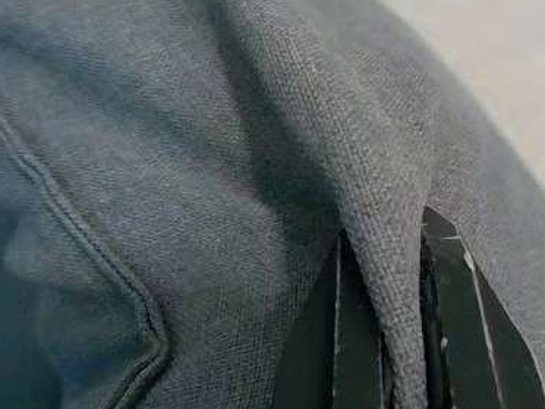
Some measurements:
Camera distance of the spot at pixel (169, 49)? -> That's 134 millimetres.
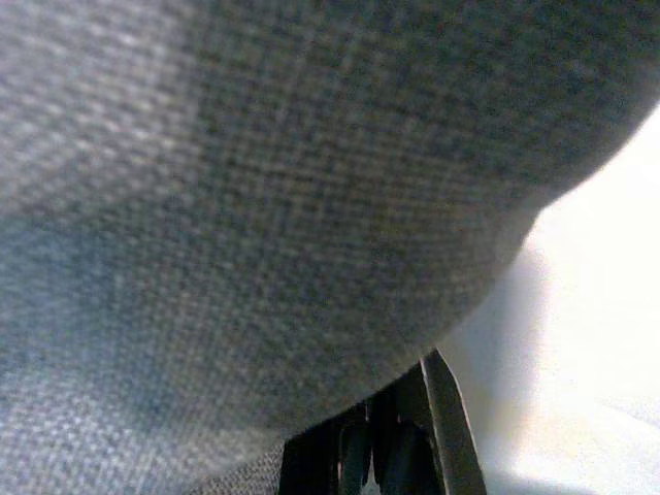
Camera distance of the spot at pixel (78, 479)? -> That's 61 millimetres.
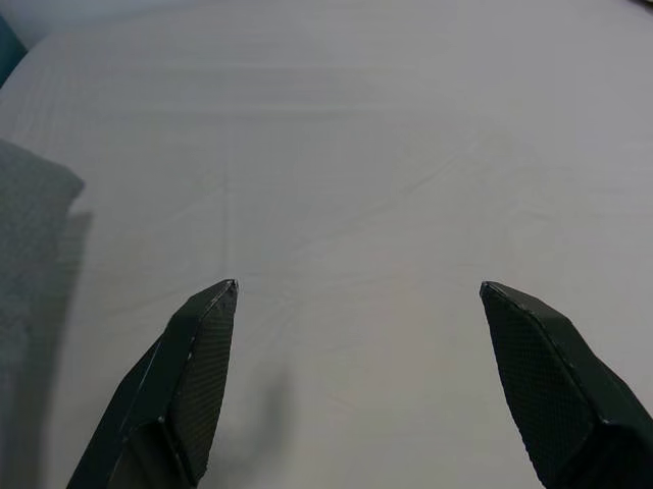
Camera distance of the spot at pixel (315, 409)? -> That's 323 millimetres.
